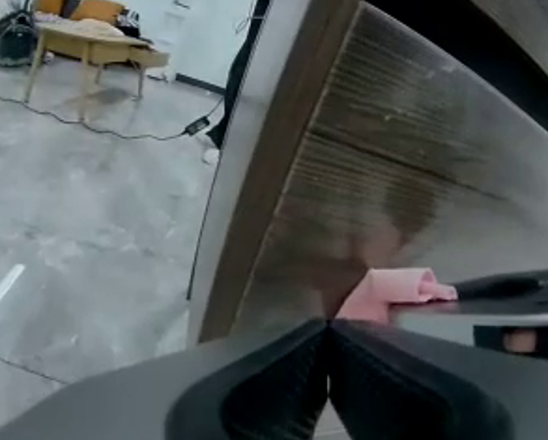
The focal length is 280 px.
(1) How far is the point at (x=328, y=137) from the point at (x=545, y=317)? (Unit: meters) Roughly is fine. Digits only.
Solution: 0.13
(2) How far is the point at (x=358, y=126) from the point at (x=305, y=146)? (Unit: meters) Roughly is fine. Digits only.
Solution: 0.03
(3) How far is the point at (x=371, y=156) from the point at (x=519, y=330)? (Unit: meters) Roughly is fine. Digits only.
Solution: 0.11
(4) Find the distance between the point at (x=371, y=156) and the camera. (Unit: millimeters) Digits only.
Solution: 132
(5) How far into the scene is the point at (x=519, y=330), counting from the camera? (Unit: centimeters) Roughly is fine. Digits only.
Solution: 10
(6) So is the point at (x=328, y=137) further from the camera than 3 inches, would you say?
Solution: Yes
